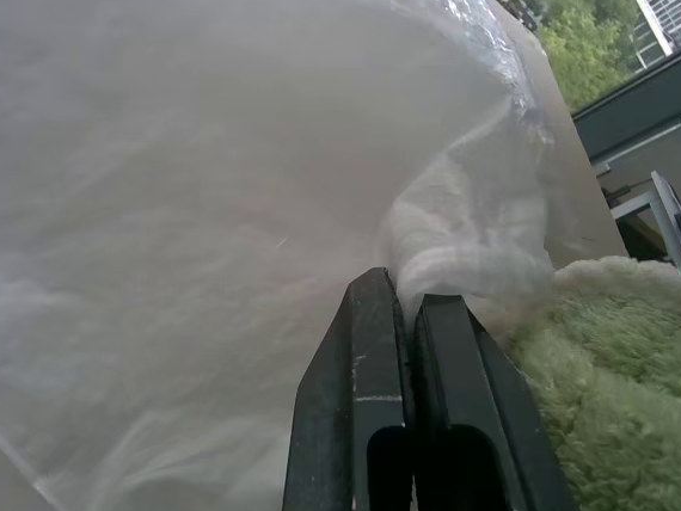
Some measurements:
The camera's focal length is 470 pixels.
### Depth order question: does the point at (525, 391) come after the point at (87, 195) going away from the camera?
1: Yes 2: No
2: No

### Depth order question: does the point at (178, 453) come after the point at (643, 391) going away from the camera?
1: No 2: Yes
2: Yes

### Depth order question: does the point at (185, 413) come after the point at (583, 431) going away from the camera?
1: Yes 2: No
1: Yes

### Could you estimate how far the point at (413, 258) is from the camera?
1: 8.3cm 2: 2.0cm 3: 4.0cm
1: 8.3cm

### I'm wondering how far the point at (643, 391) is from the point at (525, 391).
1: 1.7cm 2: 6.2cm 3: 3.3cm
3: 3.3cm

